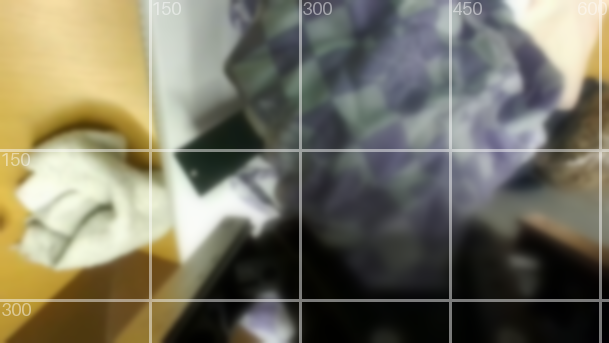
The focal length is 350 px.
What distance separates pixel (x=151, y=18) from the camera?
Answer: around 18.5 cm
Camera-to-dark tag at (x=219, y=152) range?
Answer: around 22.3 cm
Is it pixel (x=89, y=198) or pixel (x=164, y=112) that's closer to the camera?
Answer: pixel (x=164, y=112)
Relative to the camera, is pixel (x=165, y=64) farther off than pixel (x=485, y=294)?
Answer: yes
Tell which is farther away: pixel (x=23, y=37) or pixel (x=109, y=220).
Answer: pixel (x=109, y=220)
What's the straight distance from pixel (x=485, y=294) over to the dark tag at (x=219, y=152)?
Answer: around 17.5 cm
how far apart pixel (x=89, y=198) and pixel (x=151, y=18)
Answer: around 28.6 cm
